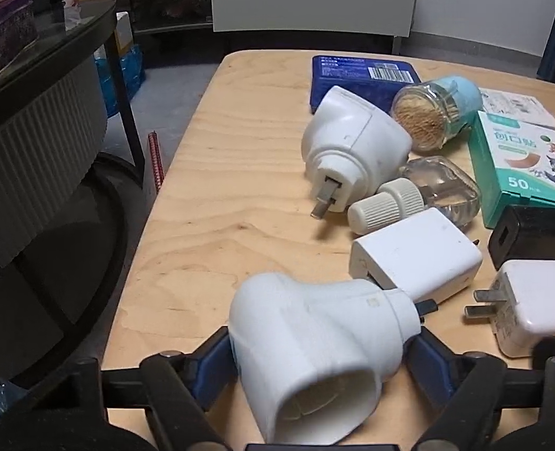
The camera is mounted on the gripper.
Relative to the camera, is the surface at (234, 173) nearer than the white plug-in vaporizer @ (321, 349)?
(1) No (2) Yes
(1) No
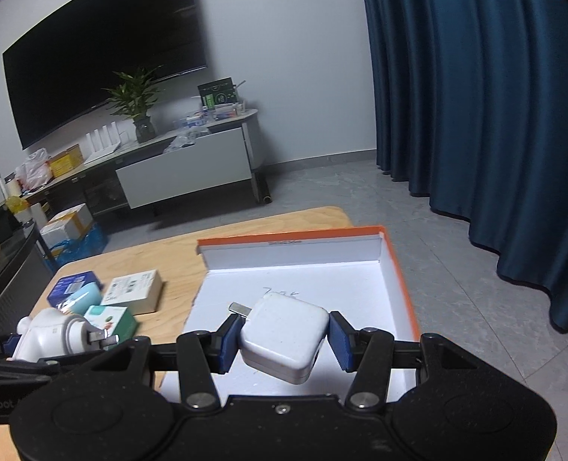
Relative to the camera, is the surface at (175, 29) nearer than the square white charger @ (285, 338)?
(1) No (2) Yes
(1) No
